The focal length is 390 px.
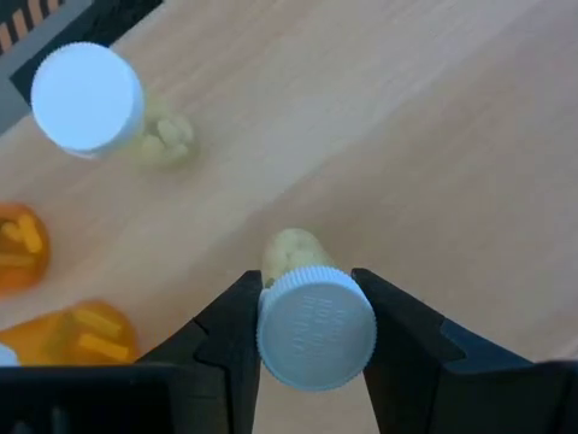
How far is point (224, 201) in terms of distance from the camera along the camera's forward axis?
0.152 metres

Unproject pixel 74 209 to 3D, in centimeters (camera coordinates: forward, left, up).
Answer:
(15.4, 8.8, 0.3)

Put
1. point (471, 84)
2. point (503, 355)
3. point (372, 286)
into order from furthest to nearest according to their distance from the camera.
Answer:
point (471, 84)
point (372, 286)
point (503, 355)

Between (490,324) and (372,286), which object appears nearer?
(372,286)

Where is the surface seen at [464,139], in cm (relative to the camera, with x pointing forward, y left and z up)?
(14.8, -6.5, 2.9)

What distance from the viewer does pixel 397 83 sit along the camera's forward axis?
14.9 cm

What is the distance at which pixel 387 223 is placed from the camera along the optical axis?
0.493 feet

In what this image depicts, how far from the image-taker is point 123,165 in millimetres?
153

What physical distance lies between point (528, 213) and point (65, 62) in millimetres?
158

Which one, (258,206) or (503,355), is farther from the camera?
(258,206)

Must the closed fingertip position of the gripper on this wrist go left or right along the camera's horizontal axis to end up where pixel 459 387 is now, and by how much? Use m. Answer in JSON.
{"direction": "right", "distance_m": 0.019}

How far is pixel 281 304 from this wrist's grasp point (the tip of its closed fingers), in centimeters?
3.1

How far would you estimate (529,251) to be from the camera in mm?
150

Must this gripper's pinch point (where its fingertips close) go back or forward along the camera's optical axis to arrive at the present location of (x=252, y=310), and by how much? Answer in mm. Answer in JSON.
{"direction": "back", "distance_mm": 29}

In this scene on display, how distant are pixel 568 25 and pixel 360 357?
145 millimetres

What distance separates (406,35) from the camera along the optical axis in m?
0.148

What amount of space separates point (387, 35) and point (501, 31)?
0.135 feet

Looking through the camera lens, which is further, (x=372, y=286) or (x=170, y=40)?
(x=170, y=40)

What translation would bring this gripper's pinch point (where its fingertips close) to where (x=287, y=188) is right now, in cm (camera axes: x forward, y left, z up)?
(4.1, 0.5, 3.1)

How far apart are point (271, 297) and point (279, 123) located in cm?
8.7

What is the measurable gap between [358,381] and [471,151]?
3.85 inches

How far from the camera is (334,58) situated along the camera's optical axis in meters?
0.149

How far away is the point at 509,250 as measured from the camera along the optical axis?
0.491 feet

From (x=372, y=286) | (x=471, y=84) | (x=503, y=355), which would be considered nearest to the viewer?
(x=503, y=355)

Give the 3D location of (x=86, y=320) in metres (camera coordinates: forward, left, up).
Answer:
(0.144, 0.078, -0.039)

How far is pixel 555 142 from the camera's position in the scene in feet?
0.484

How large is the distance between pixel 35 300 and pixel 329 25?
0.162 metres
